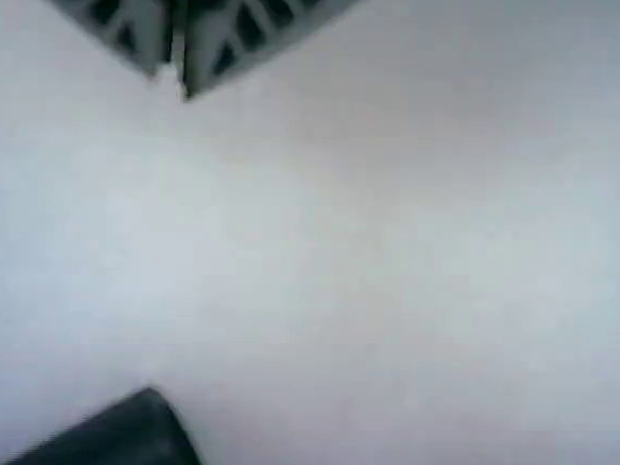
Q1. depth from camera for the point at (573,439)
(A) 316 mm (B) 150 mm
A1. B

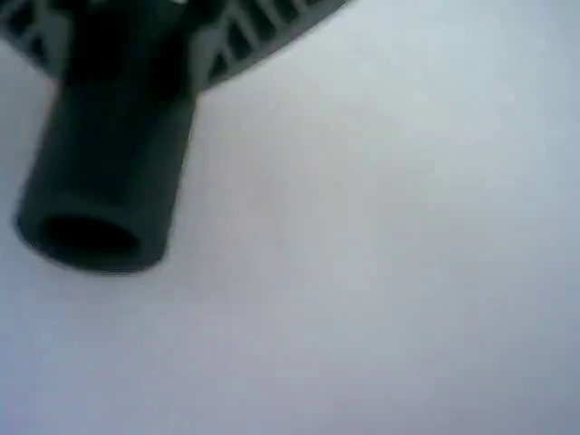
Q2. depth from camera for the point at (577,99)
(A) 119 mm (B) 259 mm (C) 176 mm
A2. A

